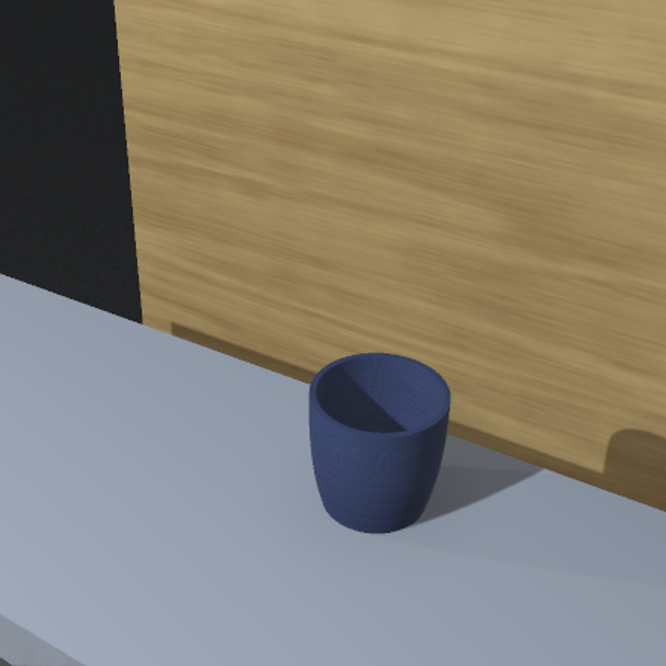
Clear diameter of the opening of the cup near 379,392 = 0.064 meters
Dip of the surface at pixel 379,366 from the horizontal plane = 90 degrees
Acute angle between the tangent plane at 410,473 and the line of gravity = 3 degrees
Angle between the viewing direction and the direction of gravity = 56 degrees
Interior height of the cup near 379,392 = 0.067 meters
